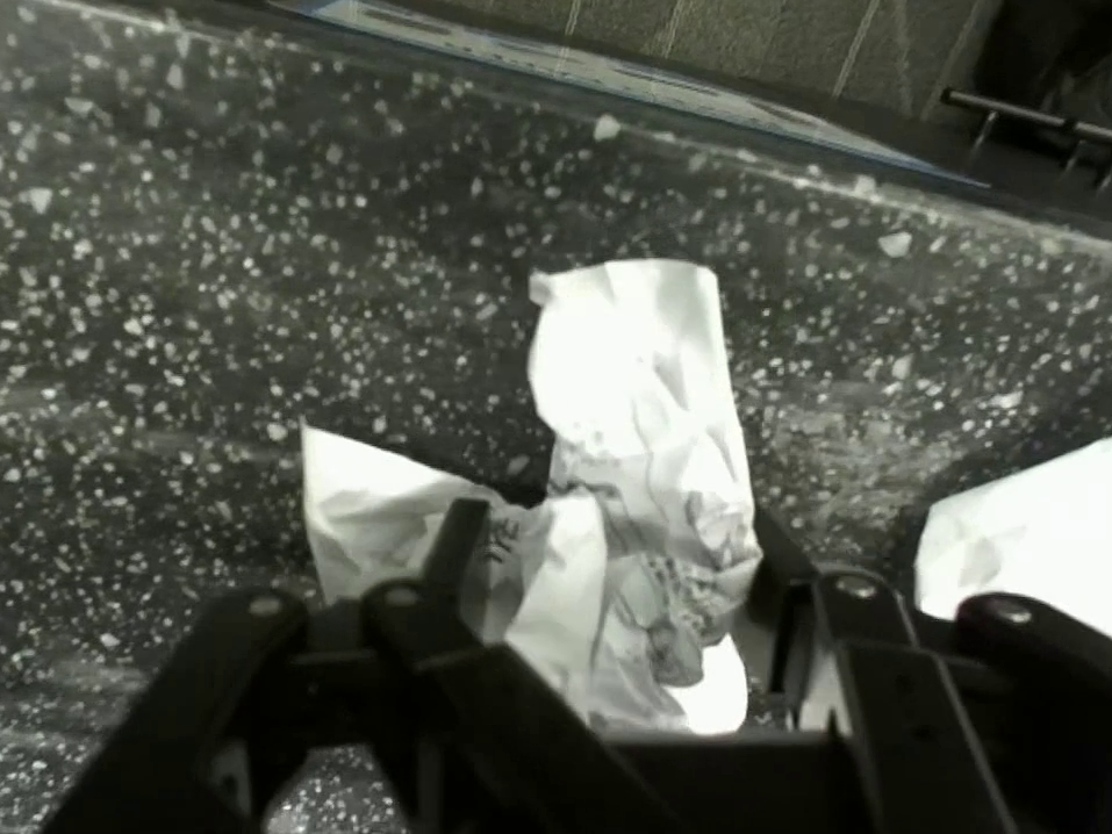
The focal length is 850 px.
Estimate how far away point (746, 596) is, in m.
0.150
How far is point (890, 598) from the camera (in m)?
0.123
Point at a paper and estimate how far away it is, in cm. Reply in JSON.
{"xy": [589, 625], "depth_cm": 14.1}
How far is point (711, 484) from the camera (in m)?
0.141
